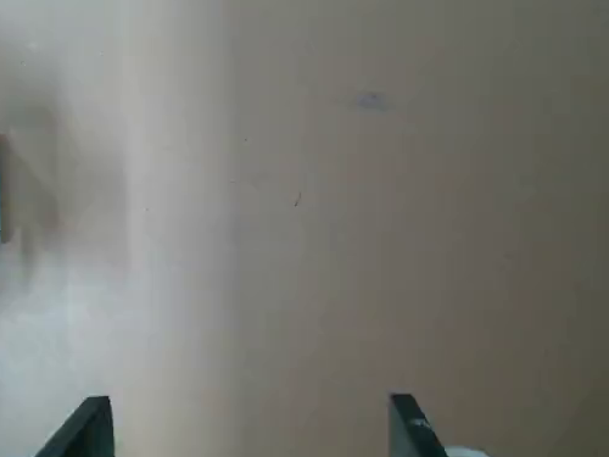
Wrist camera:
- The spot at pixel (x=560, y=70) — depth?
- 57.9 centimetres or so.
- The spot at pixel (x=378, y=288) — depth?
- 60.6 centimetres or so.
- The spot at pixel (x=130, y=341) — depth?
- 61.4 centimetres or so.
